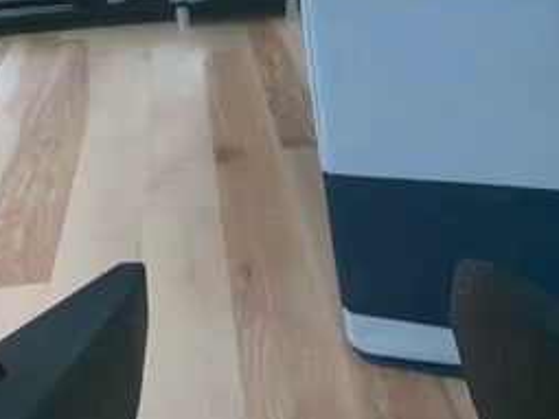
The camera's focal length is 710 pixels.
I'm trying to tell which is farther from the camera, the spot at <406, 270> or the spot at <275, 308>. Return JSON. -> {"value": "spot at <275, 308>"}
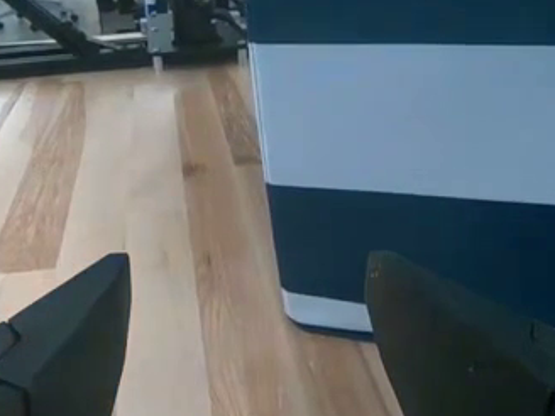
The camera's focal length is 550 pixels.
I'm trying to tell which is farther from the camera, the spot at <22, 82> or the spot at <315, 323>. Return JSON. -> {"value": "spot at <22, 82>"}
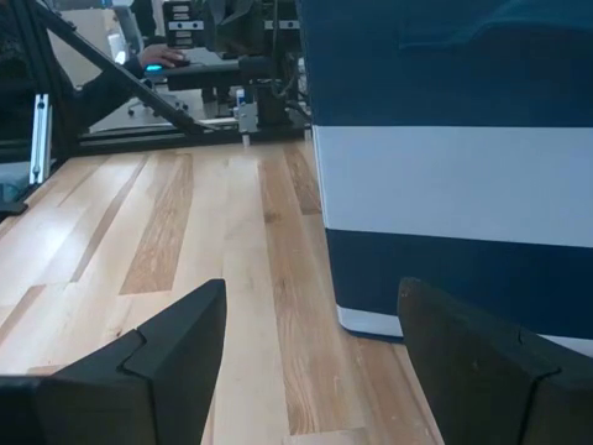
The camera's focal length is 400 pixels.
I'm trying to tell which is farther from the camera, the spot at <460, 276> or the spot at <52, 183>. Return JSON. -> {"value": "spot at <52, 183>"}
